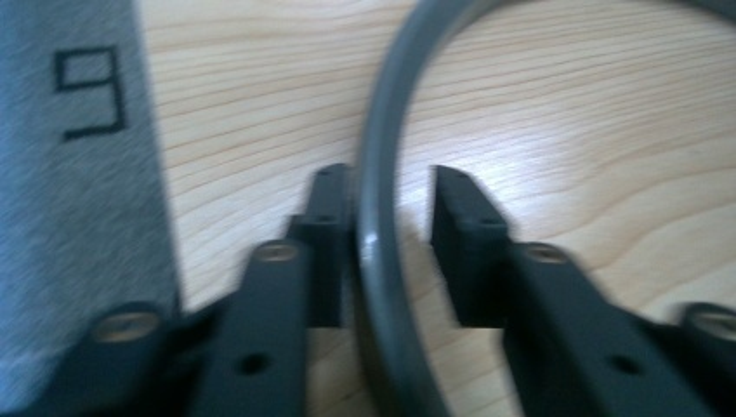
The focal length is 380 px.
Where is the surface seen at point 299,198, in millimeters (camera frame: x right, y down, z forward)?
(-20, -3, 111)

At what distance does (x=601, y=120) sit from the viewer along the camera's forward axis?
5.50 inches

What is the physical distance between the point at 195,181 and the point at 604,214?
13.2 centimetres

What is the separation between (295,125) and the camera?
0.391 ft

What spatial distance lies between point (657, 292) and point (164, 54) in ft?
0.579

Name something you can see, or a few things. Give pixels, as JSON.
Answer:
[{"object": "ring", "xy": [379, 122]}]

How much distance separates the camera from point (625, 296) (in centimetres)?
11.8

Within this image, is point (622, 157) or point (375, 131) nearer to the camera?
point (375, 131)

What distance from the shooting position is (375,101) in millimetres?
99

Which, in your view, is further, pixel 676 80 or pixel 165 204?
pixel 676 80

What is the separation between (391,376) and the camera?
0.075 metres

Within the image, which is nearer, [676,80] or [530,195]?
[530,195]

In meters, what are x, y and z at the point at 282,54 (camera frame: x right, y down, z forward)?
(-0.028, -0.052, 0.127)

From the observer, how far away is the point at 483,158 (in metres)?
0.126

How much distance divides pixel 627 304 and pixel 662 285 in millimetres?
16

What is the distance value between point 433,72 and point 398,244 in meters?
0.076

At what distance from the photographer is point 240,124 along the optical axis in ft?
0.382

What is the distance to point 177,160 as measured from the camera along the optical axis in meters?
0.109
